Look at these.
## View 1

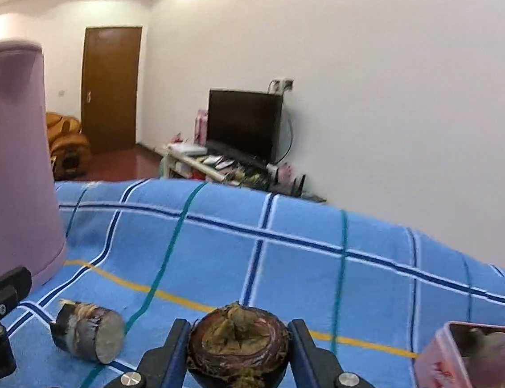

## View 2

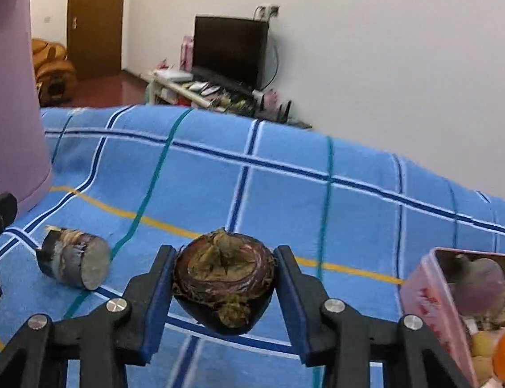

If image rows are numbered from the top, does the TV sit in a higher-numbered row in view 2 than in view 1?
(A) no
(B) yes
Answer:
A
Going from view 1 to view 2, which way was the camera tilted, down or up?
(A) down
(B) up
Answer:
A
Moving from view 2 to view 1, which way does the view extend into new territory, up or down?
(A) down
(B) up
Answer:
B
